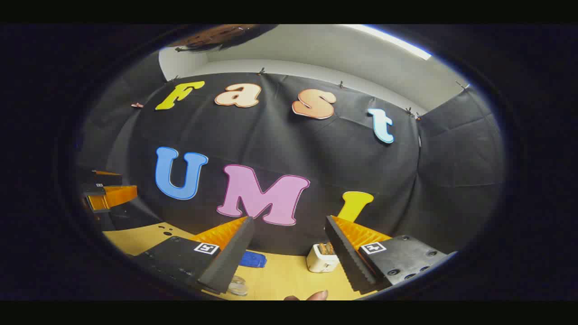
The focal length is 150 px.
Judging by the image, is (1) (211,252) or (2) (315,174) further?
(2) (315,174)

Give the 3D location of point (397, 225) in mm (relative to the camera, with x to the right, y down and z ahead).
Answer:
(778, 486, 733)

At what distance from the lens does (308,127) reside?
70.0 centimetres

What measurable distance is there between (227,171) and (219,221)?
300 millimetres

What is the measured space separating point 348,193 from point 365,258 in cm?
69.0

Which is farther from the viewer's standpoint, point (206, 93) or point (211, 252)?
point (206, 93)

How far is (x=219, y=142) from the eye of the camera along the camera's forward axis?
2.117 ft

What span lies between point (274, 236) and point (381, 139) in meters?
0.890

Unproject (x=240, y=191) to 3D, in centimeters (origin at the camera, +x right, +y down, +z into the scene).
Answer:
(-22.9, 13.1, 62.9)

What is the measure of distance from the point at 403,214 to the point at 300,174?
2.747 feet

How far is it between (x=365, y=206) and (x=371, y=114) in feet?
2.164

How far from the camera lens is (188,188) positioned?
0.572m

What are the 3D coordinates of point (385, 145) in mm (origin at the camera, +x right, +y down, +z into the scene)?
(606, -151, 754)

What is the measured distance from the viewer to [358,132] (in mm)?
742

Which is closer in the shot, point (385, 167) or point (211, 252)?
point (211, 252)

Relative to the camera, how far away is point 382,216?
718mm

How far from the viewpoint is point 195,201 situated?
1.910 ft

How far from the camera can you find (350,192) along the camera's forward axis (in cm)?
69.5

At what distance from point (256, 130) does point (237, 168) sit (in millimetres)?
231

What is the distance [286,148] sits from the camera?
68.1 centimetres

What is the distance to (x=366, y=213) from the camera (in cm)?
70.3
